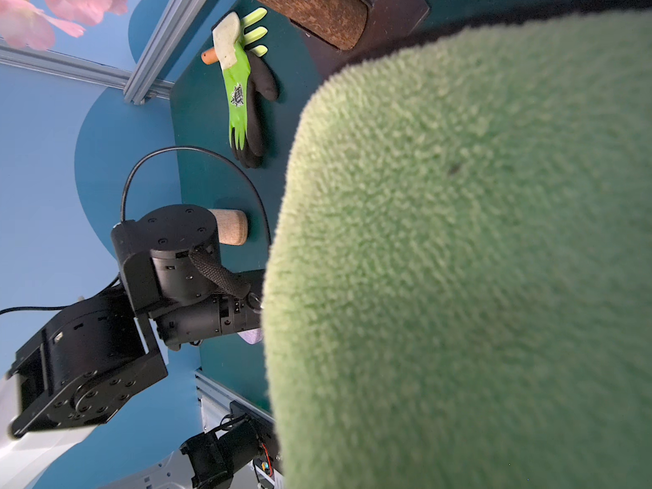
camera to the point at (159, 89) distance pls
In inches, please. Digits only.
31.5
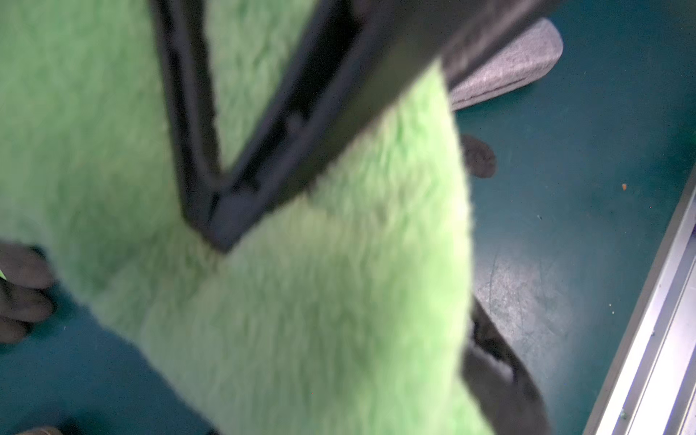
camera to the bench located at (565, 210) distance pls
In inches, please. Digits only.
8.6
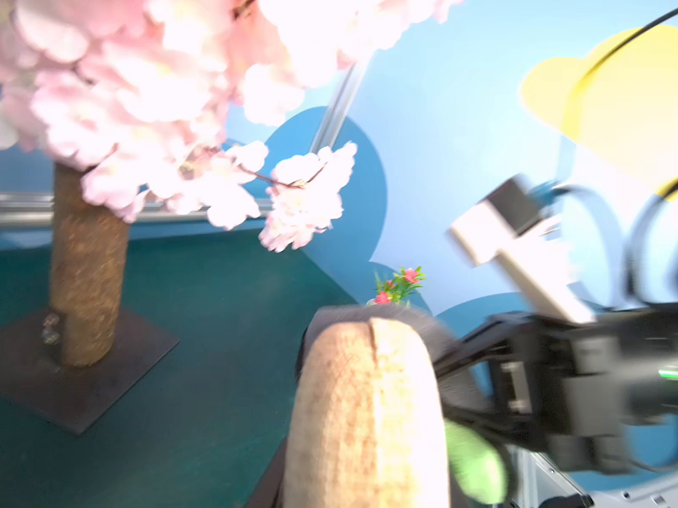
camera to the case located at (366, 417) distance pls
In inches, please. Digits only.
2.3
